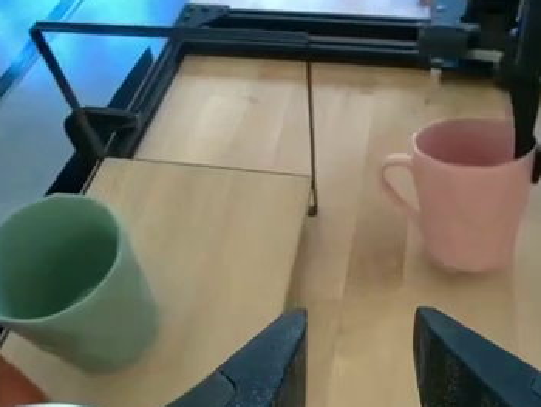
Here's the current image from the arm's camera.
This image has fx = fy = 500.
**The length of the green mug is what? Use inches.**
4.6 inches.

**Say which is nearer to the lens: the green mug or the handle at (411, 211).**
The green mug is the nearer one.

